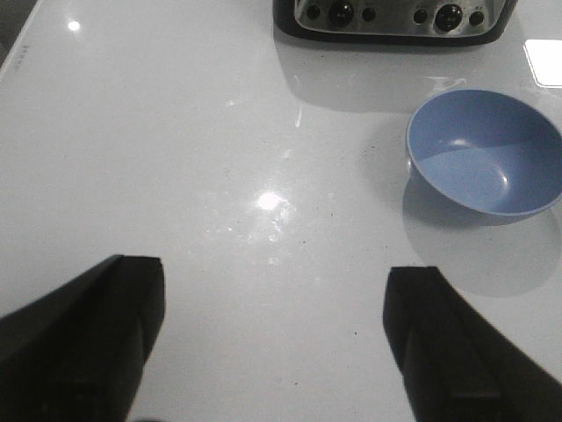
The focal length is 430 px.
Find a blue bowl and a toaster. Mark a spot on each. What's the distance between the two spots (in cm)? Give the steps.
Blue bowl: pixel (483, 147), depth ≈ 42.2 cm
Toaster: pixel (430, 22), depth ≈ 47.1 cm
Gap in the image plane ≈ 14.4 cm
Depth gap = 47.1 - 42.2 = 4.9 cm
Total distance = √(gap in the image plane² + depth gap²) = √(14.4² + 4.9²) = 15.2 cm
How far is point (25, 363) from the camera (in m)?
0.068
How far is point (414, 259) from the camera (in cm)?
37.0
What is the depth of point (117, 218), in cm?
39.4
